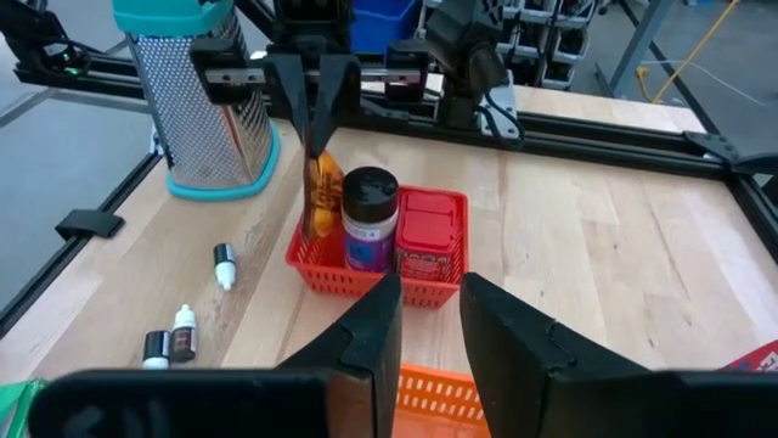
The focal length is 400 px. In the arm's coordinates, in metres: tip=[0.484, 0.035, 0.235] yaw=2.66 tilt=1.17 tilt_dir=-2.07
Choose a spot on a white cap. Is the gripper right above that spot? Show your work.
White cap: pixel (185, 315)
Going straight down, the gripper lands: below the image
Gap right in the image ≈ -0.174 m
Gap up in the image ≈ 0.120 m
Image right, in the arm's axes = (cos(yaw), sin(yaw)) = (cos(2.66), sin(2.66)) = (-0.886, 0.463)
Image up, in the arm's axes = (-sin(yaw), cos(yaw)) = (-0.463, -0.886)
Move = gap right × image right + gap up × image up = -0.174 × (-0.886, 0.463) + 0.120 × (-0.463, -0.886) = (0.099, -0.187) m
Target = tip + move = (0.484, 0.035) + (0.099, -0.187) = (0.583, -0.152) m
Distance to move = √(0.099² + (-0.187)²) = 0.212 m
Lined up (within 0.02 m)? 0.212 ≥ 0.02, so no
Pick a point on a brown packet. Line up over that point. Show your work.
Brown packet: pixel (322, 174)
Going straight down, the gripper lands: below the image
Gap right in the image ≈ -0.057 m
Gap up in the image ≈ 0.174 m
Image right, in the arm's axes = (cos(yaw), sin(yaw)) = (cos(2.66), sin(2.66)) = (-0.886, 0.463)
Image up, in the arm's axes = (-sin(yaw), cos(yaw)) = (-0.463, -0.886)
Move = gap right × image right + gap up × image up = -0.057 × (-0.886, 0.463) + 0.174 × (-0.463, -0.886) = (-0.030, -0.181) m
Target = tip + move = (0.484, 0.035) + (-0.030, -0.181) = (0.454, -0.146) m
Distance to move = √((-0.030)² + (-0.181)²) = 0.183 m
Lined up before the move (within 0.02 m)? 0.183 ≥ 0.02, so no
